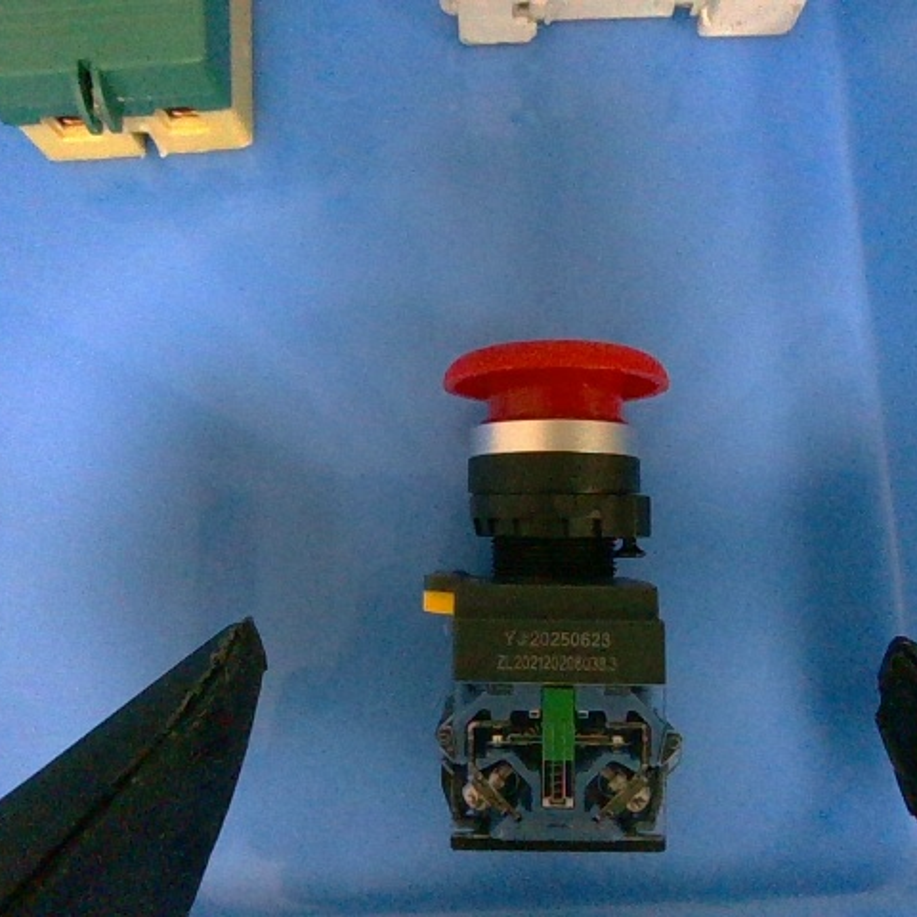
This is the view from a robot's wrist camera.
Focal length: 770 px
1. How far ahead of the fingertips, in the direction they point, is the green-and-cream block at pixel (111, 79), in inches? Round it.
3 inches
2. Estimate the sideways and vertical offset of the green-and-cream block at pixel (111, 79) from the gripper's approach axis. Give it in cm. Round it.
left by 8 centimeters, up by 6 centimeters
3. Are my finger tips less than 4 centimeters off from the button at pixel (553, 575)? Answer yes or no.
yes
